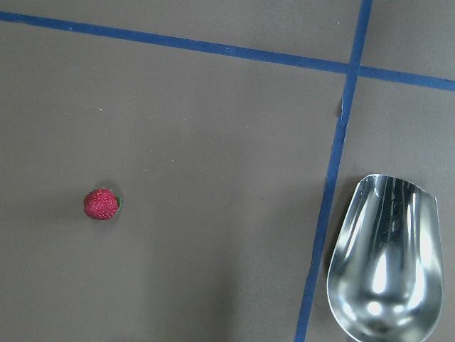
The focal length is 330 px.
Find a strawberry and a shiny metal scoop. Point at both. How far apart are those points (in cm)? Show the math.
Strawberry: at (102, 204), depth ≈ 31.4 cm
Shiny metal scoop: at (384, 281), depth ≈ 29.5 cm
Gap across the image ≈ 27.0 cm
Depth gap = 31.4 - 29.5 = 1.9 cm
Distance = sqrt(gap across the image^2 + depth gap^2) = sqrt(27.0^2 + 1.9^2) = 27.1 cm
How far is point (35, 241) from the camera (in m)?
0.344
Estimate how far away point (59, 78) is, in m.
0.339
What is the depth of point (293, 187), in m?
0.322
